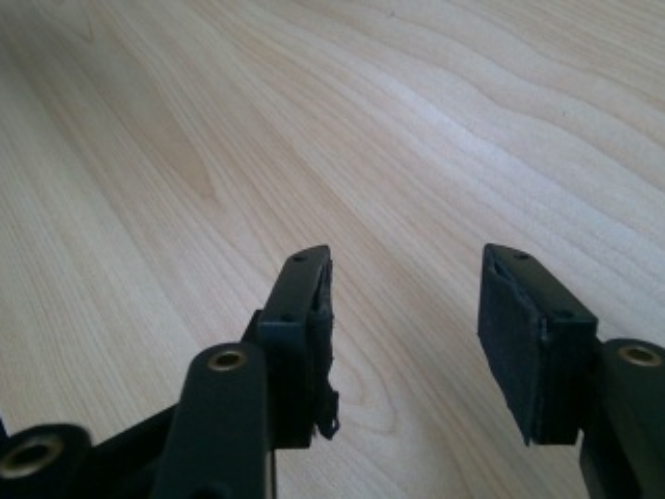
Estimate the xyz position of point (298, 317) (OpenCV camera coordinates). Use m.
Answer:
(-0.005, 0.011, 0.074)

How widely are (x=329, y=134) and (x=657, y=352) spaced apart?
0.148 metres

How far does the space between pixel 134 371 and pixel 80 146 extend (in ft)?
0.403

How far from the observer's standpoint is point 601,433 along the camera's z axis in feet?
0.212

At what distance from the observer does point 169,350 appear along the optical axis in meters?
0.177

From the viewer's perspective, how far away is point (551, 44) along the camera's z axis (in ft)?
0.557

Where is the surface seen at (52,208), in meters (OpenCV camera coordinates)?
(-0.132, -0.019, 0.224)

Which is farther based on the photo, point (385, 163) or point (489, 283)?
point (385, 163)

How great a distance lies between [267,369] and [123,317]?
13.7 cm

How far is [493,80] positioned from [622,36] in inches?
1.96

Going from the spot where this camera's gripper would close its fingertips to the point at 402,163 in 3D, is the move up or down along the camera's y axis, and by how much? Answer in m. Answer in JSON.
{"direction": "up", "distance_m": 0.040}

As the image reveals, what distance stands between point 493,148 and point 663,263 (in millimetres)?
68

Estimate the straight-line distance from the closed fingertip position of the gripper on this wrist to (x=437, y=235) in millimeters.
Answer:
52

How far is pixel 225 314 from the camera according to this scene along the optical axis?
0.174 m

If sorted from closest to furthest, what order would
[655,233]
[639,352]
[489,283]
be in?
[639,352] → [489,283] → [655,233]

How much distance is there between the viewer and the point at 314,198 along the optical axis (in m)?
0.180

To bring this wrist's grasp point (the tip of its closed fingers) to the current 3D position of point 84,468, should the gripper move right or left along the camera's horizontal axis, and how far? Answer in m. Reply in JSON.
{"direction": "left", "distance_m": 0.048}

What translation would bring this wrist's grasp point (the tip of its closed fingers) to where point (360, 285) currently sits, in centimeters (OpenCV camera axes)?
(-0.8, 0.6, 5.0)

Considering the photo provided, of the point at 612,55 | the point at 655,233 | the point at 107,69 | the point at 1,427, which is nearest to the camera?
the point at 655,233

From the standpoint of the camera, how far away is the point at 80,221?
0.216 m

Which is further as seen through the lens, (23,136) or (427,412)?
(23,136)

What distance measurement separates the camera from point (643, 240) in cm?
13.5

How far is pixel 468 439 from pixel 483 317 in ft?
0.175

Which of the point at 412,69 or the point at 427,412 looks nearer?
the point at 427,412

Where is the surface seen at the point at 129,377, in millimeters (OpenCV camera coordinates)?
(-77, 49, 178)

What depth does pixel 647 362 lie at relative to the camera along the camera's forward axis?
63mm

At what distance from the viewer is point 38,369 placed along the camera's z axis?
193 millimetres
